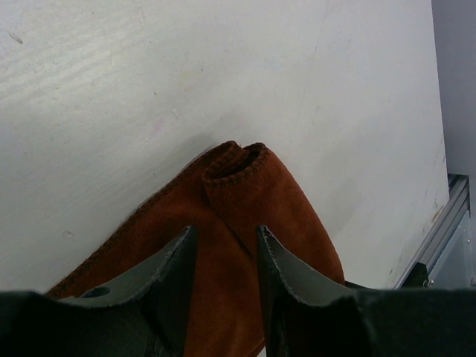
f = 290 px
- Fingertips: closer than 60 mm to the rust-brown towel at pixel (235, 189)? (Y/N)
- Y
